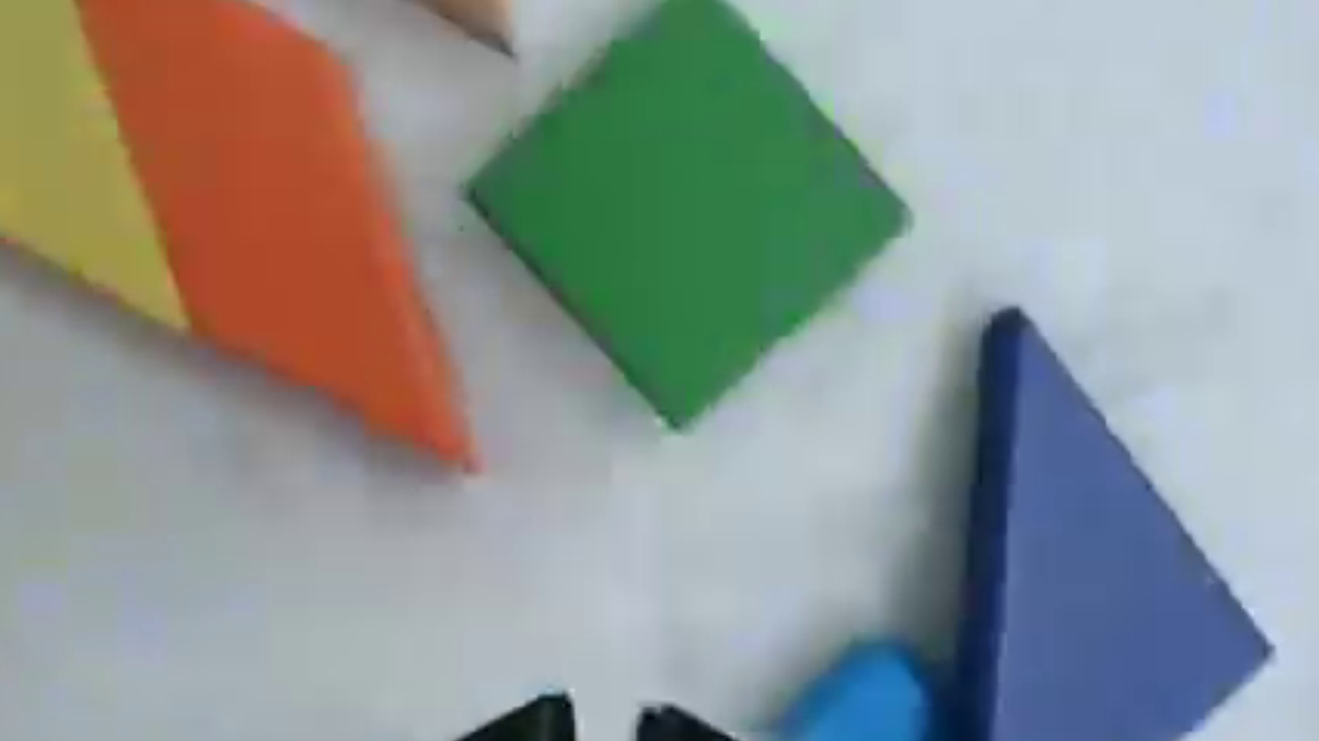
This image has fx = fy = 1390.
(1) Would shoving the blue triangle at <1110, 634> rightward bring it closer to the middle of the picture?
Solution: No
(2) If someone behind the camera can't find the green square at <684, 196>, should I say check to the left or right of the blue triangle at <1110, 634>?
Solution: Left
